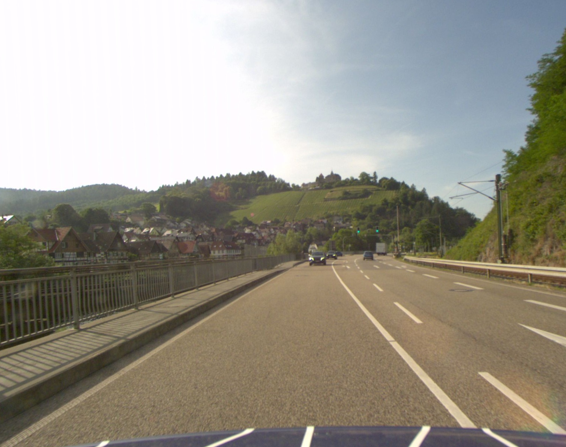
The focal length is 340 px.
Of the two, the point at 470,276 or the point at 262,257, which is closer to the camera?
the point at 470,276

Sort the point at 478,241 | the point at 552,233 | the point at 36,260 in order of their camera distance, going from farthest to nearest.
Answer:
1. the point at 36,260
2. the point at 478,241
3. the point at 552,233

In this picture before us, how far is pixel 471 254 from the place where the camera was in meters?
36.5

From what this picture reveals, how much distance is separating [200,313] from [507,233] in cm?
2711

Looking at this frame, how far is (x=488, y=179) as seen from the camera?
27.9 meters

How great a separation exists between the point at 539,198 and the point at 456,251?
22372 millimetres

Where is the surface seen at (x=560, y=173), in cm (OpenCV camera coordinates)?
(1969, -350, 2305)

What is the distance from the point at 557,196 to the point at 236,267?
70.5 feet

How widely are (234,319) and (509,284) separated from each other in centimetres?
1174

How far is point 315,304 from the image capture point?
991cm

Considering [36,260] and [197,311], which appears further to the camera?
[36,260]

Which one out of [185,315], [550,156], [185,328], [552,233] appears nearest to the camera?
[185,328]

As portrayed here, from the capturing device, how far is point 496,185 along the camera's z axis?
91.4 ft

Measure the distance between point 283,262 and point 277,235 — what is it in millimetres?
15158

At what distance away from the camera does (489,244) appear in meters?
31.6

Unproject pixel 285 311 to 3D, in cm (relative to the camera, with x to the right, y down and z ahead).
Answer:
(8, 253, 960)

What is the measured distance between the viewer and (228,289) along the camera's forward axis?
14.1 m

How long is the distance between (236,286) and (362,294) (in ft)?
19.3

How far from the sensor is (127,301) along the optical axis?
8.51 meters

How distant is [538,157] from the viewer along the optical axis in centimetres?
3440

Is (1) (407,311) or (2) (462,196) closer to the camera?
(1) (407,311)

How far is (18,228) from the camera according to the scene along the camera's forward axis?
174 feet

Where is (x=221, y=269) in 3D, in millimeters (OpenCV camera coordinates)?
(-2902, 2284, 16691)
